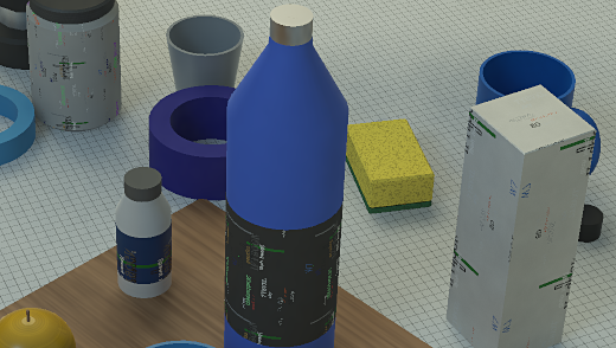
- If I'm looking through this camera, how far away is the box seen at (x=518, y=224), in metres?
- ~1.26 meters
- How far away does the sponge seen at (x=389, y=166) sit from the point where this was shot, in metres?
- ~1.50 meters
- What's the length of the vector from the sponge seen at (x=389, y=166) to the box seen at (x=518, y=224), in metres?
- ~0.26 meters
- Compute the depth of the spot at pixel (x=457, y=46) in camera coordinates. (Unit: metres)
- ~1.73 meters
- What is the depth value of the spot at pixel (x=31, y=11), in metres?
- ~1.53 meters
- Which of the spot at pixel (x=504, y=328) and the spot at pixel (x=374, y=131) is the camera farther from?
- the spot at pixel (x=374, y=131)
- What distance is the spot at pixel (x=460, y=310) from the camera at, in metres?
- ~1.37 meters
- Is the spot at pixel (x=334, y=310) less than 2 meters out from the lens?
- yes
